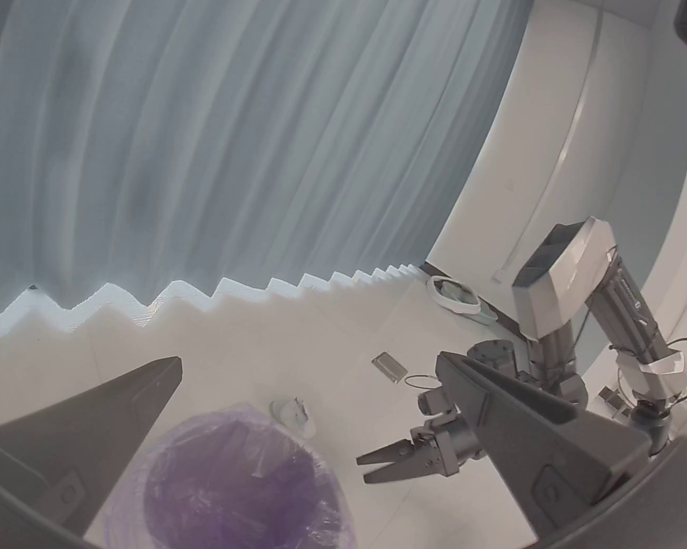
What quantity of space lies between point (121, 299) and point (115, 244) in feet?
0.575

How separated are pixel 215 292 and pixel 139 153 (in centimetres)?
54.5

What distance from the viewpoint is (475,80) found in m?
1.265

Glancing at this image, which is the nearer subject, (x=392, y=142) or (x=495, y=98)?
(x=392, y=142)

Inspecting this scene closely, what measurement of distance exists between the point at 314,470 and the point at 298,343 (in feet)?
1.905

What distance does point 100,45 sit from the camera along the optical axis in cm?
23.1

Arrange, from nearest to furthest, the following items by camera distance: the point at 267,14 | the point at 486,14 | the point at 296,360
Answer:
1. the point at 267,14
2. the point at 296,360
3. the point at 486,14

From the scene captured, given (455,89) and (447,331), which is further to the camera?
(447,331)

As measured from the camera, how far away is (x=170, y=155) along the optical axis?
1.528 feet

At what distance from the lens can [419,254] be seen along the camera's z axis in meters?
2.161

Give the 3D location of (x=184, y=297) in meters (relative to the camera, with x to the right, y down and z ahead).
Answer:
(-0.504, 0.087, 0.789)

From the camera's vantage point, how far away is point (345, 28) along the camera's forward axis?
0.570m

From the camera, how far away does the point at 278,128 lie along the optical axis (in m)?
0.602

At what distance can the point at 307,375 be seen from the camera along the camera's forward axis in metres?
0.780

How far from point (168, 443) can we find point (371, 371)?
2.382 ft

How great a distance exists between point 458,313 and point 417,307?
0.423 meters

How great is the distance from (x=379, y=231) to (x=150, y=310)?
1090 mm

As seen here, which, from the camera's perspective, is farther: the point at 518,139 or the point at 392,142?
the point at 518,139

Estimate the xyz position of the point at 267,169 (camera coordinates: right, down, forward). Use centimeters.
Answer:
(-22.7, -31.4, 75.5)

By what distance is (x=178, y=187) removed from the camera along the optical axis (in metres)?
0.501

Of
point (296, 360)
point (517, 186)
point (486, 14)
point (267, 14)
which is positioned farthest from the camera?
point (517, 186)

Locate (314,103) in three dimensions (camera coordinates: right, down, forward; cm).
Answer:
(-7.2, -48.9, 68.4)

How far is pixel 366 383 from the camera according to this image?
864 millimetres
